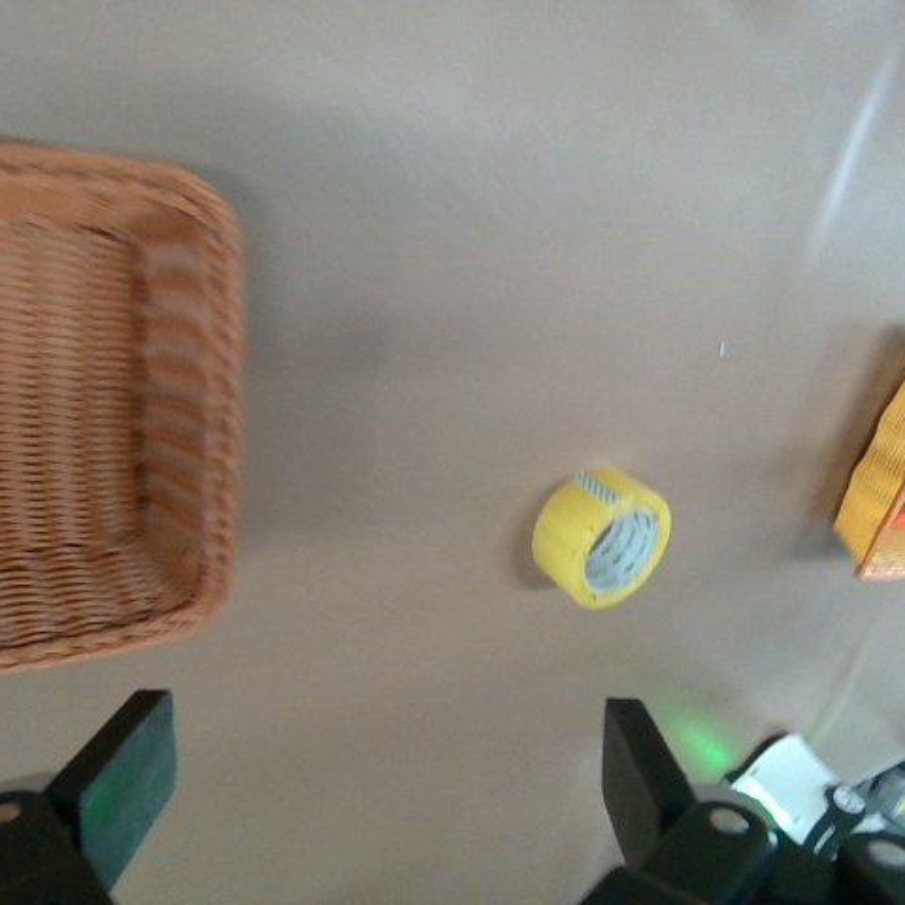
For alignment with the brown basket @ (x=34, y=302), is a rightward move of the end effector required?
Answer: No
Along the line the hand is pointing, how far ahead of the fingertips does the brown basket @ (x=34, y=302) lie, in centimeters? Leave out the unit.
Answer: 19.5
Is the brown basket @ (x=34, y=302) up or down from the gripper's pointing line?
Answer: up
